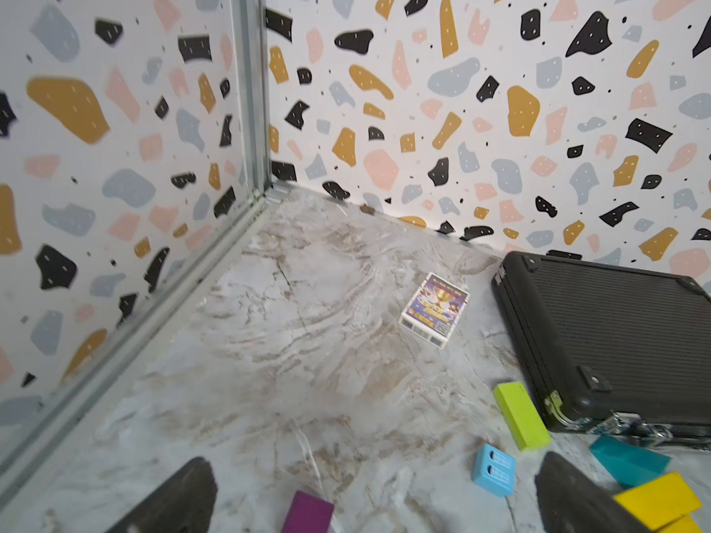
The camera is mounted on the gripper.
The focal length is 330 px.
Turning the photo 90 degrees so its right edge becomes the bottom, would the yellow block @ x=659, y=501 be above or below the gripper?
below
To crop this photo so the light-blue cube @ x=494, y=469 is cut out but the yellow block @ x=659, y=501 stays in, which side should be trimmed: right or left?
left
